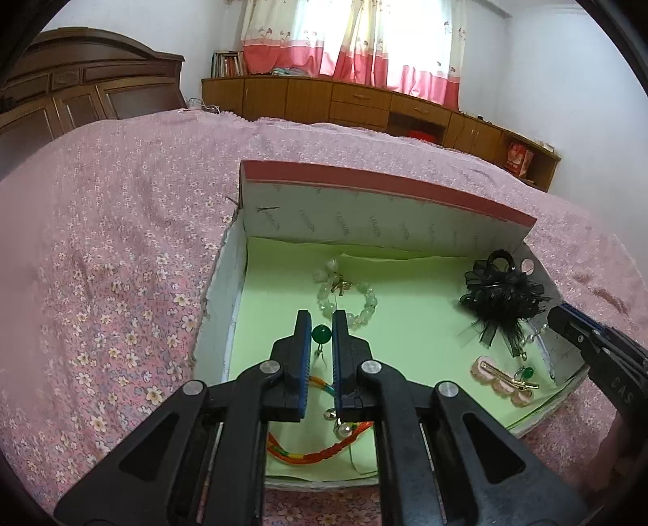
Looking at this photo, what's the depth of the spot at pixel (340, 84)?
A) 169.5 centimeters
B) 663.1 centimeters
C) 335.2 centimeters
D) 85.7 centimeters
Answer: A)
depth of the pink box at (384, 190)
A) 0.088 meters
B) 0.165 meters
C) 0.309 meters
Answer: B)
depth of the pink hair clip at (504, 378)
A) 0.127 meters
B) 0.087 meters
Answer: A)
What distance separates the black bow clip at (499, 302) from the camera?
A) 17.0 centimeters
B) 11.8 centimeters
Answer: A)
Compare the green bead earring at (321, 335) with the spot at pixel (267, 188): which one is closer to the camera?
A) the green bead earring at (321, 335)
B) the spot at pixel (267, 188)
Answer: A)
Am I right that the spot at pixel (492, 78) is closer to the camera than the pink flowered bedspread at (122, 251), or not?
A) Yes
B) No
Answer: B)
